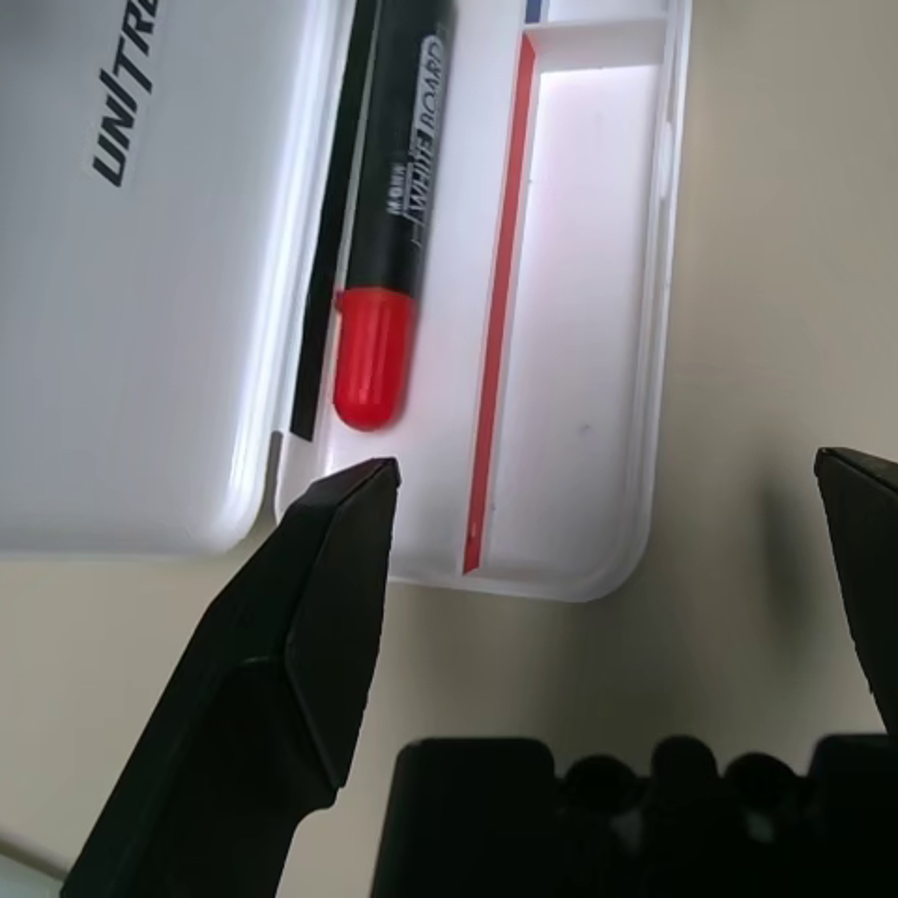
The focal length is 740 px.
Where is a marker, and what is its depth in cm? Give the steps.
Pixel: (376, 304)
Opposite edges: (355, 208), (428, 218)
Apparent span = √((428 − 355)² + (218 − 208)²) = 74 px
Real span ≈ 1.8 cm
Distance = focal length × real span ÷ apparent span = 740 × 1.8 ÷ 74 = 18.0 cm
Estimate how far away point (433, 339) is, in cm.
17.8
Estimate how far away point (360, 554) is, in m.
0.107
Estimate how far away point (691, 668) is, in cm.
15.6
